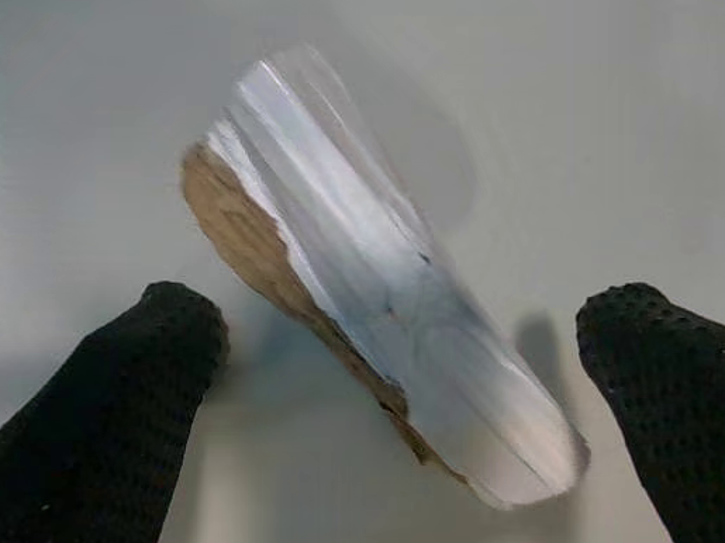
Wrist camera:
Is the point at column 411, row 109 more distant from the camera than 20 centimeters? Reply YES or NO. NO
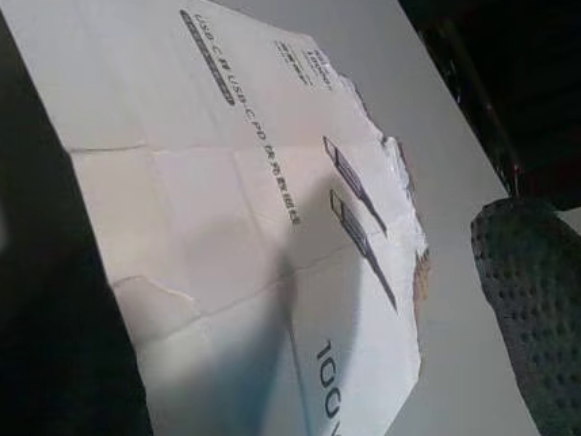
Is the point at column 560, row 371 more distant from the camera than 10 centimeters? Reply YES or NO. NO
